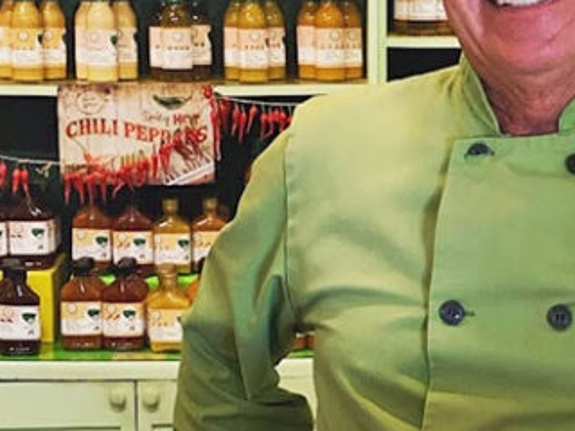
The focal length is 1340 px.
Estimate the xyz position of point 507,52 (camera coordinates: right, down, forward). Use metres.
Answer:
(0.23, -0.17, 1.36)

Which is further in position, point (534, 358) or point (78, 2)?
point (78, 2)

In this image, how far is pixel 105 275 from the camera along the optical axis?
128 inches

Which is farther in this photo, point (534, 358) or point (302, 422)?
point (302, 422)

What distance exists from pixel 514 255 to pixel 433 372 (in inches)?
5.8

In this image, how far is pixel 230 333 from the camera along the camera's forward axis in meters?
1.61

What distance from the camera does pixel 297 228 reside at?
1.54 metres

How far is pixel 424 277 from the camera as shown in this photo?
1.43 m

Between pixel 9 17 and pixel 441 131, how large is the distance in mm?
1910

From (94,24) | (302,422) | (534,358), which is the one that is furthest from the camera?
(94,24)

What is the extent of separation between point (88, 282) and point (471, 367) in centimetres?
196

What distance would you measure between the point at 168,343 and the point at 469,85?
6.02 ft

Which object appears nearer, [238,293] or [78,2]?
[238,293]

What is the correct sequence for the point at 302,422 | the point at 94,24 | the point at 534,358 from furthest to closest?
the point at 94,24 > the point at 302,422 > the point at 534,358

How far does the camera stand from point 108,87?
3.16m

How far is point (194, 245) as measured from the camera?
3269mm

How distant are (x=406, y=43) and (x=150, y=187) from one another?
806mm

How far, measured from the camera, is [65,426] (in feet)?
10.4

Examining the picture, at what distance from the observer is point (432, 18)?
10.2ft

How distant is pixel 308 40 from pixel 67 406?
1.01m

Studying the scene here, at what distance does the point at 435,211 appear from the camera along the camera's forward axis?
57.2 inches

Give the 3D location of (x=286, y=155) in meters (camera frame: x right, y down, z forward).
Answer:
(0.00, -0.07, 1.56)

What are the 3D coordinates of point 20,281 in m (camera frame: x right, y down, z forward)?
(-0.62, 0.15, 3.20)
